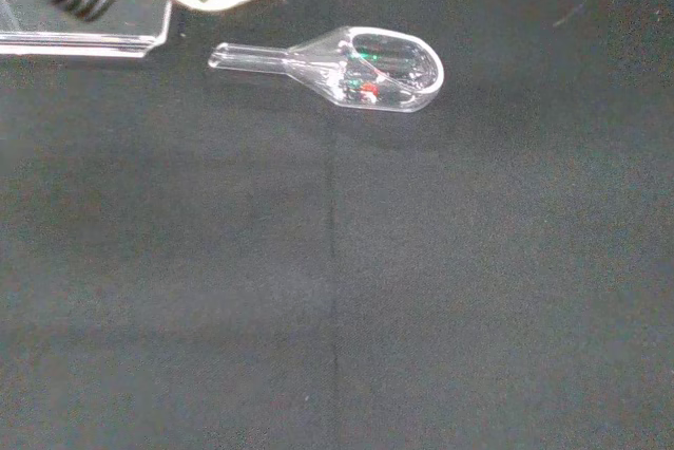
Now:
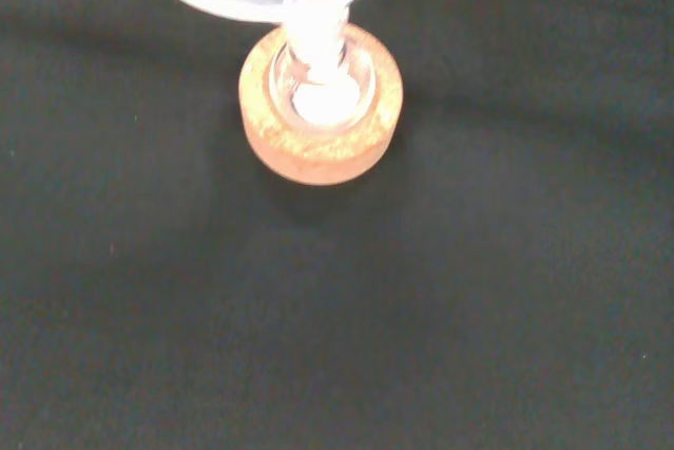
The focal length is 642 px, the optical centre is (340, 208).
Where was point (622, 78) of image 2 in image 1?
[270, 258]
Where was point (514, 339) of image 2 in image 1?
out of view
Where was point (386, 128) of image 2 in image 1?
out of view
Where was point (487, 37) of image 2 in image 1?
[79, 232]
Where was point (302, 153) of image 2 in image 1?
out of view
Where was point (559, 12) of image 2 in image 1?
[186, 181]
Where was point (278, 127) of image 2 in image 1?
out of view
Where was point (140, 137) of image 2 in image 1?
out of view
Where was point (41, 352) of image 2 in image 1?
out of view
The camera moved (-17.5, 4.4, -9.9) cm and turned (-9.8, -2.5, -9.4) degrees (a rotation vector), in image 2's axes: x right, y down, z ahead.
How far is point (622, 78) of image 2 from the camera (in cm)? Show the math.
Same point in image 1: (270, 258)
Lens distortion: small
Corrected for the turn = (270, 258) rotated by (9.8, 2.5, 9.4) degrees = (300, 139)
Shift in x = 300 - 622 = -322 px
Pixels from centre = 300 - 340 = -40 px
Depth = (focal length * move right - pixels from centre * move ahead) / shift = (642 * (-17.5) - (-40) * (-9.9)) / (-322) = (-11235 - 396) / (-322) = -11631 / (-322) = 36.1 cm
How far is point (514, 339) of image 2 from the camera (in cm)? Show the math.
Same point in image 1: out of view, so can't triangulate
Estimated depth ≈ 30.8 cm
